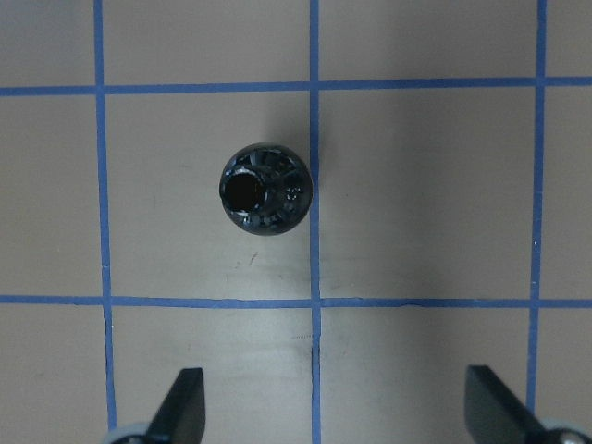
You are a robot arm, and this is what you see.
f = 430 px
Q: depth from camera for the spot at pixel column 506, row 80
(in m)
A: It's roughly 0.46m from the lens.
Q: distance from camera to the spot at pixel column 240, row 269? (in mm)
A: The camera is 485mm from the spot at pixel column 240, row 269.
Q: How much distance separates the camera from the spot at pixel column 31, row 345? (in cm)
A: It's about 50cm away.
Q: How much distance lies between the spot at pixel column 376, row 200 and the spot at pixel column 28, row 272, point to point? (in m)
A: Roughly 0.41m.
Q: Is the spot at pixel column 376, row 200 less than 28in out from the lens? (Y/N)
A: Y
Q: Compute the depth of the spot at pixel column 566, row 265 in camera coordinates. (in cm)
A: About 47cm.
